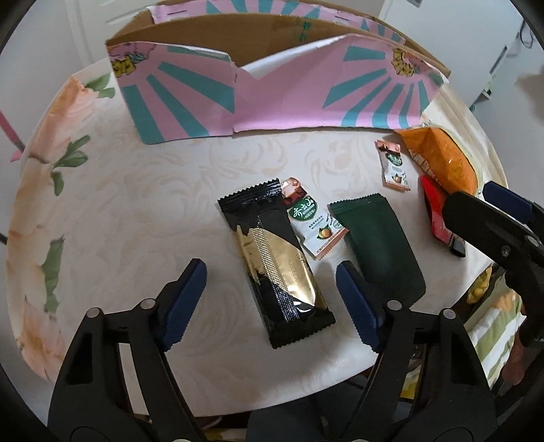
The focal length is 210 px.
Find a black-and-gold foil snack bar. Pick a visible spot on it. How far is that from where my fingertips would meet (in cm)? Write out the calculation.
Where the fingertips would meet: at (272, 262), depth ≈ 13.1 cm
Black-and-gold foil snack bar: at (293, 310), depth ≈ 10.9 cm
Ahead = object depth − fingertip depth = 10.9 − 13.1 = -2.2 cm
Right of the fingertips ≈ 1.2 cm
Down from the fingertips ≈ 2.4 cm
Total distance = √(ahead² + right² + down²) = √((-2.2)² + 1.2² + 2.4²) = 3.5 cm
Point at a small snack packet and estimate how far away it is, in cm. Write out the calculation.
Position in the image: (318, 231)
Edges: (283, 195), (333, 246)
Size in pixels = √((333 − 283)² + (246 − 195)²) = 71 px
Real size ≈ 4.9 cm
Distance from the camera = focal length × real size ÷ size in pixels = 210 × 4.9 ÷ 71 = 14.5 cm
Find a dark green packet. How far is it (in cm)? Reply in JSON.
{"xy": [376, 238], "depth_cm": 13.6}
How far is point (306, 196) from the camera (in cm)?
14.3
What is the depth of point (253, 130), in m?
0.173
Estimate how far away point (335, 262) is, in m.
0.131
